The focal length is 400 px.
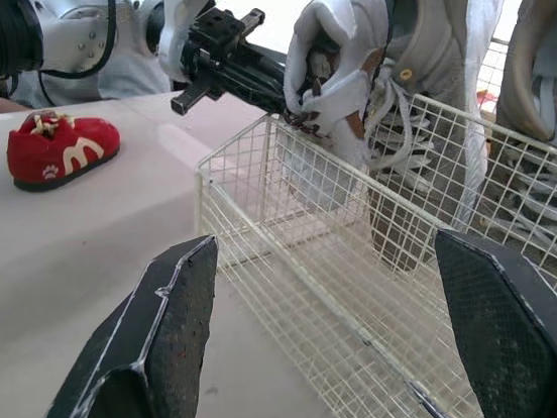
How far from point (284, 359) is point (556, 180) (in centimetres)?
22.1

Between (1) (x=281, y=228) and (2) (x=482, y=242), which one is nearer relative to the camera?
(2) (x=482, y=242)

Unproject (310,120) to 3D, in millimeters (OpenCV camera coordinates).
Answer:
(21, -59, 263)

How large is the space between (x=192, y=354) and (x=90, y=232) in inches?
14.46

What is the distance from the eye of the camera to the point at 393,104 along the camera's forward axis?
0.939ft

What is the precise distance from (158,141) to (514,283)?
0.58 metres

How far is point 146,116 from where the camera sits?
67.8 centimetres

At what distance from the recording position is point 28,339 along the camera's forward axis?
0.29 m

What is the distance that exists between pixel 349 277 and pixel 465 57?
0.716ft

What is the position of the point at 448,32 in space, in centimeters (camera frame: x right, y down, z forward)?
(11.5, -12.0, 26.3)

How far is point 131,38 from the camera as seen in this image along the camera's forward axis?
0.32 m

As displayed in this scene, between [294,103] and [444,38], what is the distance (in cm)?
11.4

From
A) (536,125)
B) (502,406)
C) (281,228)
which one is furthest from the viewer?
(281,228)

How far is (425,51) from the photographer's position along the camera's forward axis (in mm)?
269

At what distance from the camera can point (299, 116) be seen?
264 millimetres

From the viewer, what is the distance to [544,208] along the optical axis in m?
0.25

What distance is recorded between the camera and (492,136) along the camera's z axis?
0.27 meters

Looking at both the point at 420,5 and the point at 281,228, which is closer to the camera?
the point at 420,5

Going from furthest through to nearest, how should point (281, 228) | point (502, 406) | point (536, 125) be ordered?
point (281, 228)
point (536, 125)
point (502, 406)

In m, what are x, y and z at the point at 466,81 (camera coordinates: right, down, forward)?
(0.132, -0.090, 0.273)

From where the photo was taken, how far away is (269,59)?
28.7cm

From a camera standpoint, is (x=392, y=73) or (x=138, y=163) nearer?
(x=392, y=73)

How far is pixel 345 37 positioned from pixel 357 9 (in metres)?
0.02
